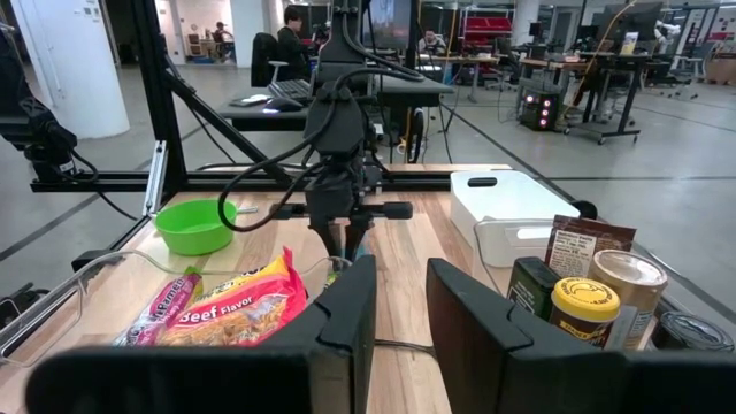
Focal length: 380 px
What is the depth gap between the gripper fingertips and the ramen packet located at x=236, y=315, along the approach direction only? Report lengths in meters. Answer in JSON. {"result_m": 0.128}
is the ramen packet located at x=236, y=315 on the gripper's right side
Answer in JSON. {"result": false}
